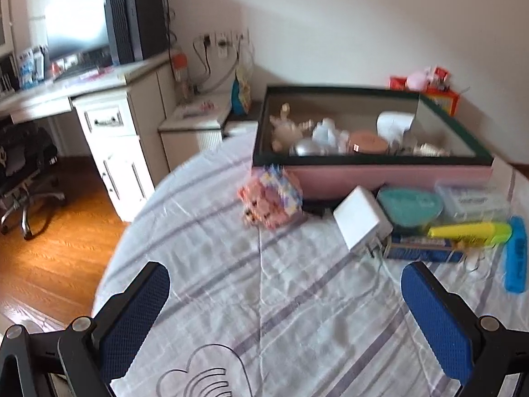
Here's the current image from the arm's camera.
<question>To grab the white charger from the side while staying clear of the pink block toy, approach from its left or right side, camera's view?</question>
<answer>right</answer>
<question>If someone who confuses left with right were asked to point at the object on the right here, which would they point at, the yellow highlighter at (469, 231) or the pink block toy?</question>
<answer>the pink block toy</answer>
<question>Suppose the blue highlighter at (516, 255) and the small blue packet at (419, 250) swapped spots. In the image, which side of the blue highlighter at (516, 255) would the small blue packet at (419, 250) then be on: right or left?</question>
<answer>right</answer>
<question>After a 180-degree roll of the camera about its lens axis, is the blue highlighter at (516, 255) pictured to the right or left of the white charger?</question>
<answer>left</answer>
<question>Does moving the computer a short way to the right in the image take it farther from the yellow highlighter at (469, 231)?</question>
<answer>no</answer>
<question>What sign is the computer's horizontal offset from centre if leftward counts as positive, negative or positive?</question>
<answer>positive</answer>
